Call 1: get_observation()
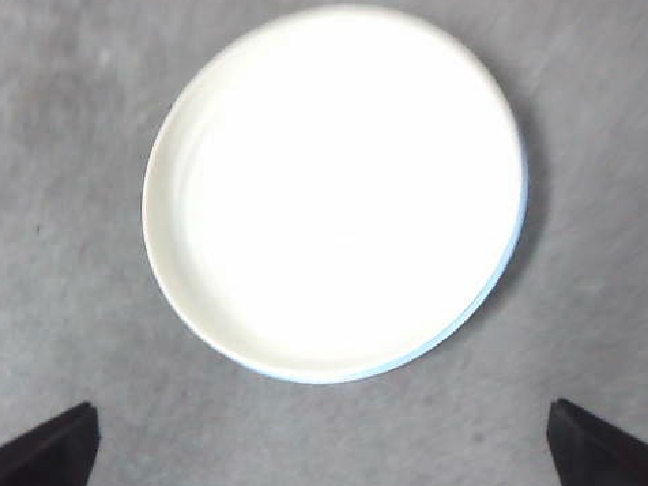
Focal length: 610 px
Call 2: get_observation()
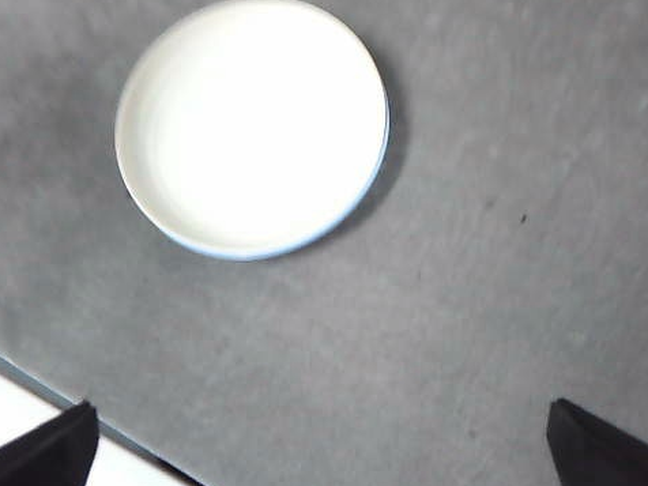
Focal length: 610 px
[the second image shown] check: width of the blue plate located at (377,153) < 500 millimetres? Yep.
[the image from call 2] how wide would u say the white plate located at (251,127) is The white plate located at (251,127): about 205 millimetres.
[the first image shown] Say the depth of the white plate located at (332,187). The white plate located at (332,187) sits about 348 millimetres away.
